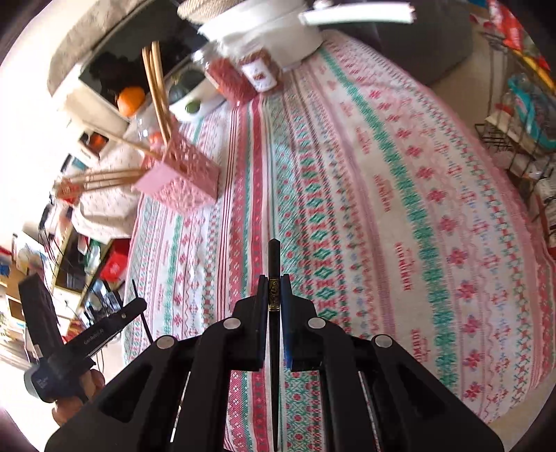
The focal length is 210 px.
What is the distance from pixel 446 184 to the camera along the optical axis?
0.145 metres

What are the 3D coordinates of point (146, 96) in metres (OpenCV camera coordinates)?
(-0.326, -0.339, 0.395)

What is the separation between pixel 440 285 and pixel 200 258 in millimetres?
260

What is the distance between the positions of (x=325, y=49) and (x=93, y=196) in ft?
2.784

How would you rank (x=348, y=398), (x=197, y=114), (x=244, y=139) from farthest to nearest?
(x=197, y=114), (x=244, y=139), (x=348, y=398)

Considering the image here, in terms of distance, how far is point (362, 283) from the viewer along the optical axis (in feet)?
0.516

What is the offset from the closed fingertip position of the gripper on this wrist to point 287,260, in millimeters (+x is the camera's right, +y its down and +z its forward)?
(11, -8, 70)

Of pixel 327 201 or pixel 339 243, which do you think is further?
pixel 327 201

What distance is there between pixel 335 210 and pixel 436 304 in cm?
12.4

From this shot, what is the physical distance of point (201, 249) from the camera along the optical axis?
267 millimetres

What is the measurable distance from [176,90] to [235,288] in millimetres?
447

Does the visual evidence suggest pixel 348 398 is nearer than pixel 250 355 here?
Yes

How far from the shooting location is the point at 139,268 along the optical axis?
1.097ft

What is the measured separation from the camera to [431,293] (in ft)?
0.407

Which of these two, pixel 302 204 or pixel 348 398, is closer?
pixel 348 398

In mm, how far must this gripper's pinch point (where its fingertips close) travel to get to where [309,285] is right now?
60

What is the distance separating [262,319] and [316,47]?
0.485m

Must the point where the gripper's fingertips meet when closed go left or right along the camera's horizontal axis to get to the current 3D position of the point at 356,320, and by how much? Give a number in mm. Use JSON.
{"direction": "right", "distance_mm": 63}

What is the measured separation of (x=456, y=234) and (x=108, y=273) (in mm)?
1382

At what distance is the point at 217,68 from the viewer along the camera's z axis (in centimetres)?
29.2

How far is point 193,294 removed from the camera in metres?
0.244

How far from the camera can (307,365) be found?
62mm

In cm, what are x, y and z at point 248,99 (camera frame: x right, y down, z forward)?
(-5.0, -25.3, 35.9)

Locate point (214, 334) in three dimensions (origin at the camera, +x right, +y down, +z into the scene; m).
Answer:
(-0.021, 0.037, 0.067)

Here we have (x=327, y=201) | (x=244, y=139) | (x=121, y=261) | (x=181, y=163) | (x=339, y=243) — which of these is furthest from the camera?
(x=121, y=261)

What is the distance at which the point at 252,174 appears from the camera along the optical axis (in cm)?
27.4

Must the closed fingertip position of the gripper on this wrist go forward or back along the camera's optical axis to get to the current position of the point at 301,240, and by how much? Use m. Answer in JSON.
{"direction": "forward", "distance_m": 0.073}
